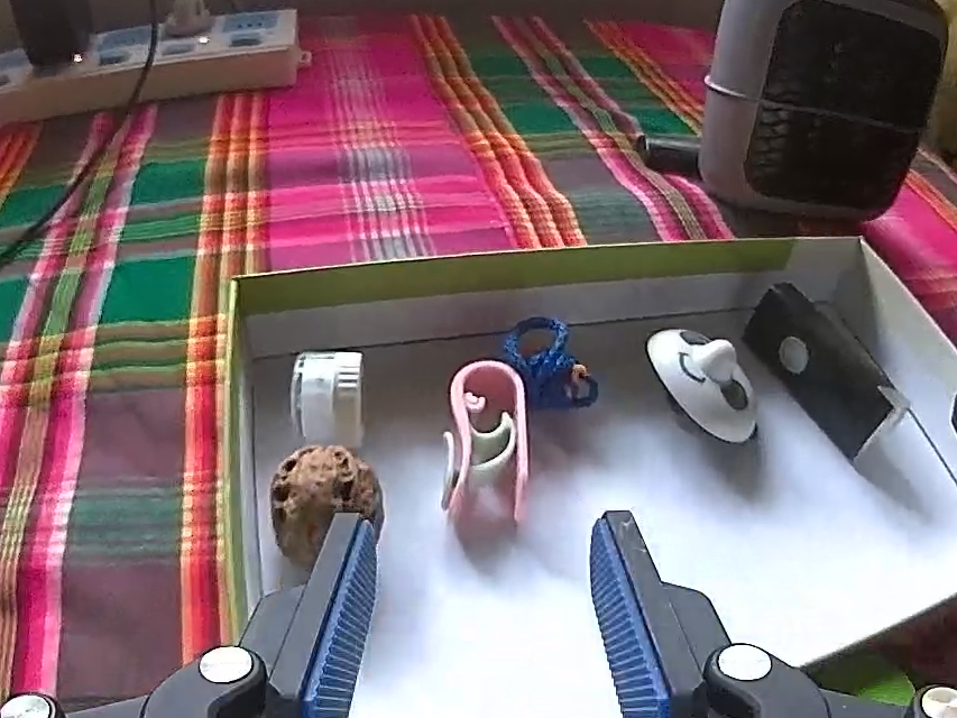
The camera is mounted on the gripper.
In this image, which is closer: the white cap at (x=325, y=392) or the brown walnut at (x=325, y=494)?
brown walnut
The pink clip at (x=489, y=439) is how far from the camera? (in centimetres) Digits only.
19.1
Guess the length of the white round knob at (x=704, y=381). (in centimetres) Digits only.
4.1
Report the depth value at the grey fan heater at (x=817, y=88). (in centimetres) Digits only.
26.4
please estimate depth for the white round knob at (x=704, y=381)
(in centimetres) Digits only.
20.4
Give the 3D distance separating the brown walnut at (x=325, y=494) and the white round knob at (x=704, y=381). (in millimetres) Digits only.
116
